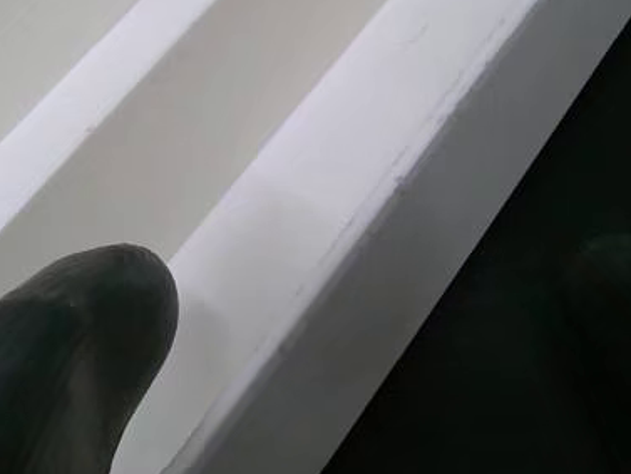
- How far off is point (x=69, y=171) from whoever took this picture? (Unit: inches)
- The depth is 5.0 inches.
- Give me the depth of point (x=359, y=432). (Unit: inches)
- Somewhere near 4.0 inches.
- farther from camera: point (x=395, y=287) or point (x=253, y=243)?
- Point (x=253, y=243) lies farther out.
